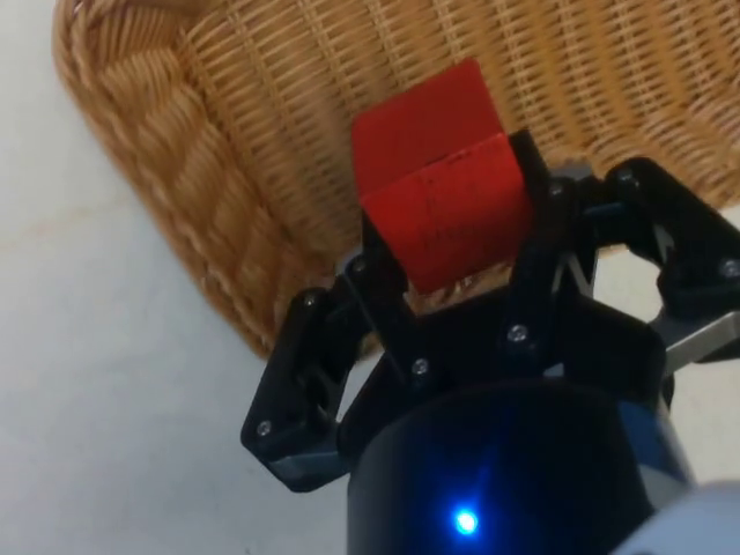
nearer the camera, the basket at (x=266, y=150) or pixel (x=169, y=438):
the basket at (x=266, y=150)
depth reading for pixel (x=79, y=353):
39cm
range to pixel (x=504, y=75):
32cm
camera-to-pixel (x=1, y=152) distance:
33cm
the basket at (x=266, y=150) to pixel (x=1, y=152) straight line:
12cm
